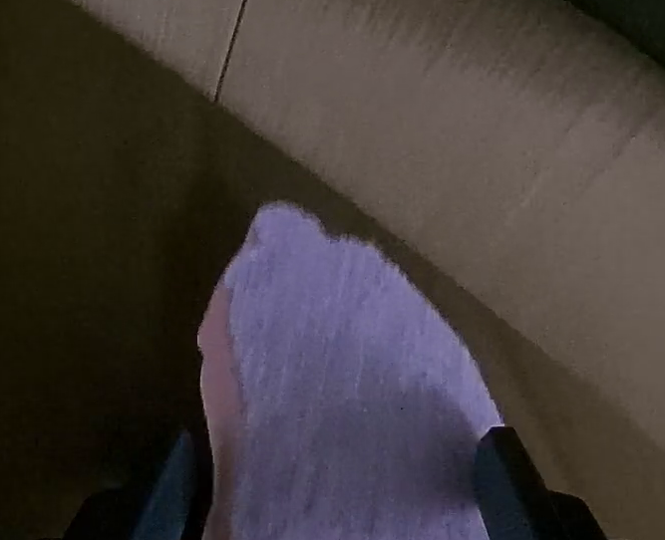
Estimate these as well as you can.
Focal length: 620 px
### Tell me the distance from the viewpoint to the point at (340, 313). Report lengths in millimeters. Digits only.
150

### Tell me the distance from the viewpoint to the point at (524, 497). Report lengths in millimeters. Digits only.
96

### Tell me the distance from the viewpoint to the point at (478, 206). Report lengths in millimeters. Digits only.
154

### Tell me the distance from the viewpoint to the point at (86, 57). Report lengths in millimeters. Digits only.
194

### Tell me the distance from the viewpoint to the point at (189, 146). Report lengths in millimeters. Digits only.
188

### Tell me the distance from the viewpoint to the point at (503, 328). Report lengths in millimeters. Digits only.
173

